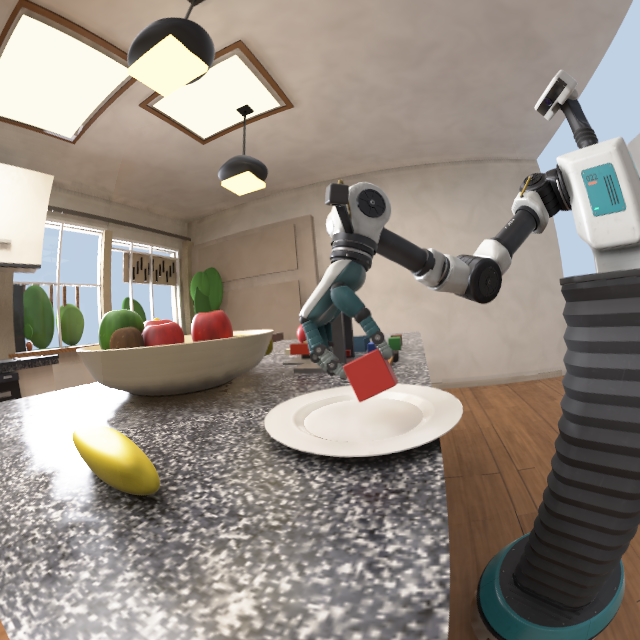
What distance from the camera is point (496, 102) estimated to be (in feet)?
5.96

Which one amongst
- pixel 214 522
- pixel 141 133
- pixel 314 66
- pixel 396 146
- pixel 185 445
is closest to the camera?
pixel 214 522

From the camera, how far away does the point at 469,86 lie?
168.3 centimetres

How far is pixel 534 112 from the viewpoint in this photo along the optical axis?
1.78m

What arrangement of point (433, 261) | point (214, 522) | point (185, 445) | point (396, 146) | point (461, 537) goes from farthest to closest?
point (396, 146) → point (461, 537) → point (433, 261) → point (185, 445) → point (214, 522)

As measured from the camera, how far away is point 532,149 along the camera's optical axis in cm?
250.5

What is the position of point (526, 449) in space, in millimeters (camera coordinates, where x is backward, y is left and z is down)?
(-1502, -1508, 946)

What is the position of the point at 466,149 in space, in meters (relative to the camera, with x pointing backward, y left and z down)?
(-2.828, -1.907, -2.219)

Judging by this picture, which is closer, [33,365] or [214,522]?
[214,522]

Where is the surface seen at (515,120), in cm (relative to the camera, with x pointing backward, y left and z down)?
(-202.1, -218.8, -223.3)

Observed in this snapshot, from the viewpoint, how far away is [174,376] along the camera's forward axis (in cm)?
51.1

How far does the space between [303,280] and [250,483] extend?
3690 millimetres

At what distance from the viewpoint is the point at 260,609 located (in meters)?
0.10

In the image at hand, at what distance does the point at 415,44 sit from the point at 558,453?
2561mm

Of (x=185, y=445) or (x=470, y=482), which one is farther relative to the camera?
(x=470, y=482)

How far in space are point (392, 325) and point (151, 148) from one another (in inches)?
144.25

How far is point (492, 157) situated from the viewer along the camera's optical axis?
2925mm

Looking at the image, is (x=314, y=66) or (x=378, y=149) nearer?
(x=314, y=66)

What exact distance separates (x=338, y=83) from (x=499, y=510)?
3.25 m

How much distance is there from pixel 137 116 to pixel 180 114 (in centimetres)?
43.4

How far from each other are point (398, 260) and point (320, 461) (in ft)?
1.14

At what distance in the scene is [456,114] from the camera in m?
2.15

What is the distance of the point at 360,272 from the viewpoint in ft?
1.19
